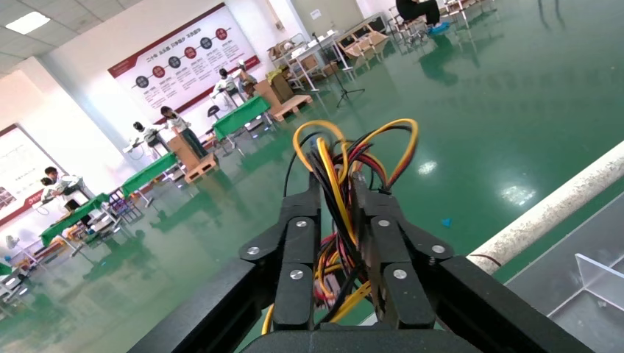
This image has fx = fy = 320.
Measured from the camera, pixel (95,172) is 6.88m away.
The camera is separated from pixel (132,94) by 7.15m.
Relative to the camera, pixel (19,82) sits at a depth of 6.18m.
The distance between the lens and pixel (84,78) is 6.76m.
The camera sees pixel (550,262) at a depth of 0.32m.
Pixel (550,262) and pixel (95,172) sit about 8.24m from each other.
